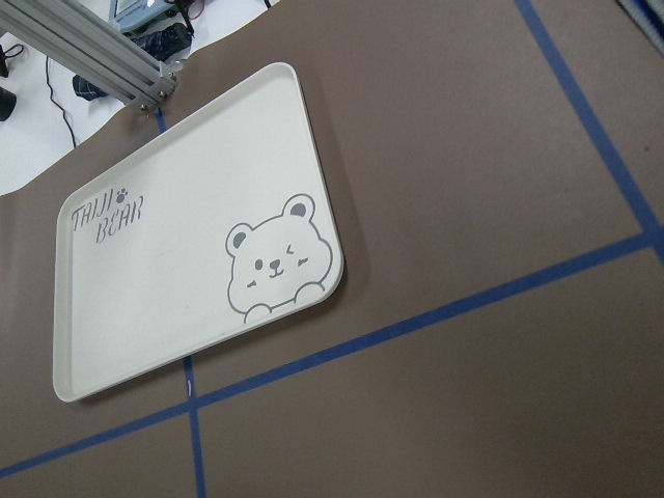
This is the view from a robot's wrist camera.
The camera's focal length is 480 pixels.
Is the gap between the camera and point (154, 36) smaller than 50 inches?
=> Yes
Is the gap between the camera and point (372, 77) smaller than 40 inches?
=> Yes
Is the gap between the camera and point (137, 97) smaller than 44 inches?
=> Yes
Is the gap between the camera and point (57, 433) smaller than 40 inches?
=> Yes
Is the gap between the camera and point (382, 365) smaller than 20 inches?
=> Yes
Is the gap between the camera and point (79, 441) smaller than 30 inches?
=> Yes
